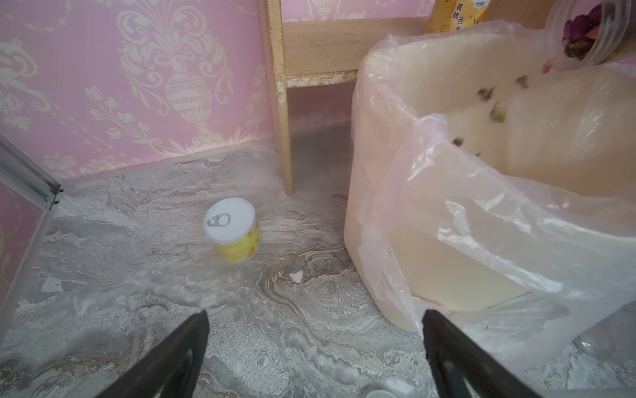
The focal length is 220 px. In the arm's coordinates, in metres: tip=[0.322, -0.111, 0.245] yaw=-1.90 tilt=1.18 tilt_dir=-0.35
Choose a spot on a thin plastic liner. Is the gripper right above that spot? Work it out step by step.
Thin plastic liner: pixel (557, 238)
Where the gripper would land: (307, 373)
Gap right in the picture ≈ 0.098 m
Gap up in the picture ≈ 0.023 m
Picture right, in the arm's axes = (cos(yaw), sin(yaw)) = (cos(-1.90), sin(-1.90)) = (-0.323, -0.946)
Picture up, in the arm's axes = (-sin(yaw), cos(yaw)) = (0.946, -0.323)
Move = gap right * picture right + gap up * picture up = 0.098 * (-0.323, -0.946) + 0.023 * (0.946, -0.323) = (-0.010, -0.100) m
Target = tip + move = (0.322, -0.111) + (-0.010, -0.100) = (0.312, -0.211) m
Length of the move = sqrt((-0.010)^2 + (-0.100)^2) = 0.100 m
Lined up (within 0.02 m)? 0.100 >= 0.02, so no
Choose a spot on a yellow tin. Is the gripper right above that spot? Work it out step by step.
Yellow tin: pixel (230, 226)
Where the gripper would land: (307, 373)
Gap right in the picture ≈ -0.115 m
Gap up in the picture ≈ 0.158 m
Picture right, in the arm's axes = (cos(yaw), sin(yaw)) = (cos(-1.90), sin(-1.90)) = (-0.323, -0.946)
Picture up, in the arm's axes = (-sin(yaw), cos(yaw)) = (0.946, -0.323)
Move = gap right * picture right + gap up * picture up = -0.115 * (-0.323, -0.946) + 0.158 * (0.946, -0.323) = (0.187, 0.058) m
Target = tip + move = (0.322, -0.111) + (0.187, 0.058) = (0.509, -0.053) m
Length of the move = sqrt(0.187^2 + 0.058^2) = 0.196 m
Lined up (within 0.02 m)? 0.196 >= 0.02, so no
